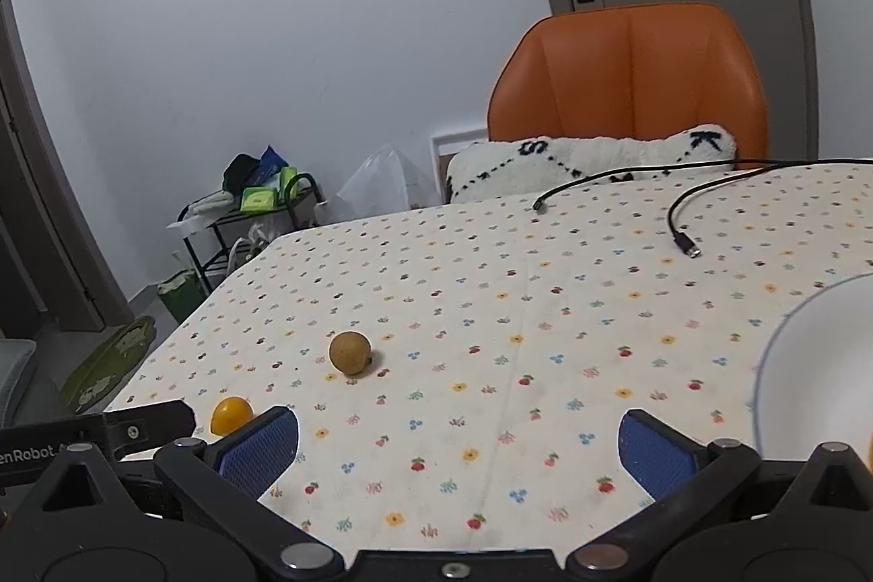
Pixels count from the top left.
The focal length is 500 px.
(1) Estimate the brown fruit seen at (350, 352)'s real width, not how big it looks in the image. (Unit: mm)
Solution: About 28 mm.
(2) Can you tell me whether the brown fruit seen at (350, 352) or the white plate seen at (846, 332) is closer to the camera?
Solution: It looks like the white plate is nearer.
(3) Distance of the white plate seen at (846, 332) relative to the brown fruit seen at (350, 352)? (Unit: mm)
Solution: About 275 mm, straight-line.
